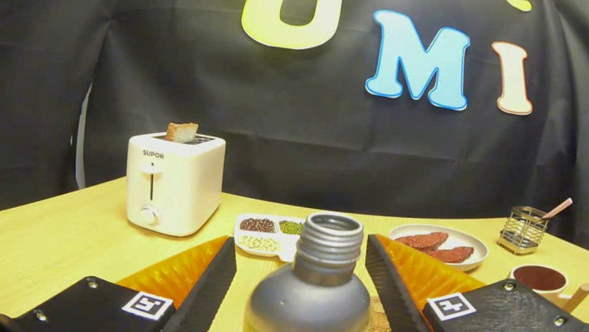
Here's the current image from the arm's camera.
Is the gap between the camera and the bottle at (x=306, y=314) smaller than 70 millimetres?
no
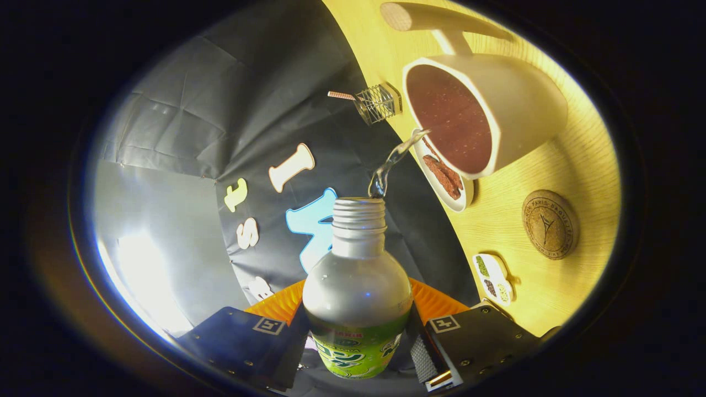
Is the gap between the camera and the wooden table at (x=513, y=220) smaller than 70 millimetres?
no
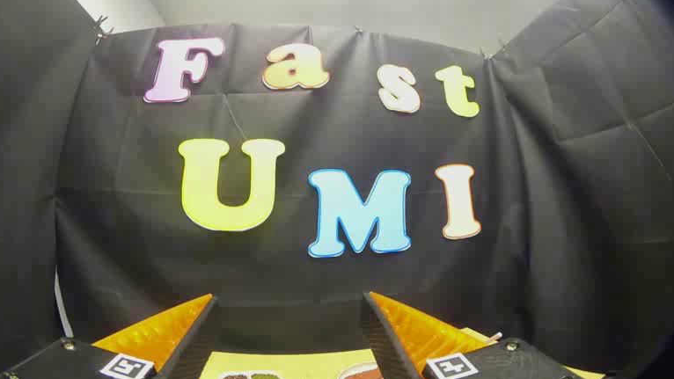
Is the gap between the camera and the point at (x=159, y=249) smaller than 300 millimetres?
no
